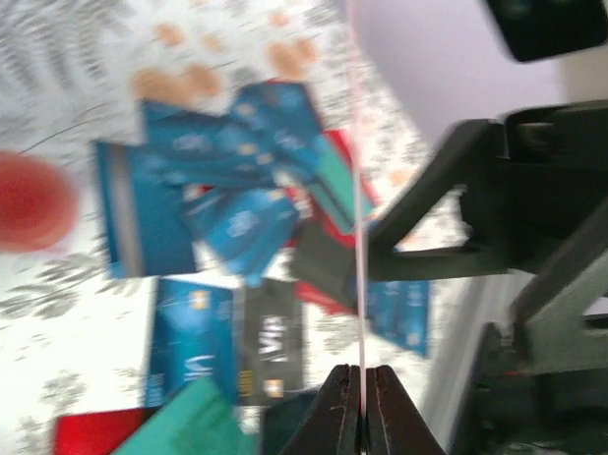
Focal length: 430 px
How far does the black VIP card at <272, 377> extend at its longest? A rough figure will do. Tell me briefly.
Probably 3 inches.
What's nearer the camera in this picture, the black VIP card at <272, 377> or the red card at <91, 432>? Tell me briefly.
The red card, by the look of it.
